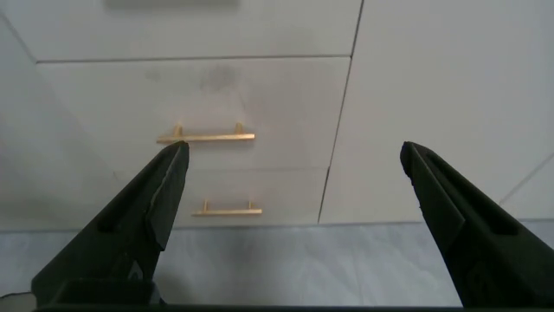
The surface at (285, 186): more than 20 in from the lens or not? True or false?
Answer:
True.
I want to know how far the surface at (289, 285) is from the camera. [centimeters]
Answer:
The surface at (289, 285) sits about 69.4 cm away.
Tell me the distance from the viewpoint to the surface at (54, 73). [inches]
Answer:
I'd estimate 14.9 in.
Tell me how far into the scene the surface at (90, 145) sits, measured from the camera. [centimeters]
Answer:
It's roughly 49.6 cm from the lens.
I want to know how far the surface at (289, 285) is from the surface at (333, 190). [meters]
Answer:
That's roughly 0.259 m.
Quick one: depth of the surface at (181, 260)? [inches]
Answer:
29.0 in.
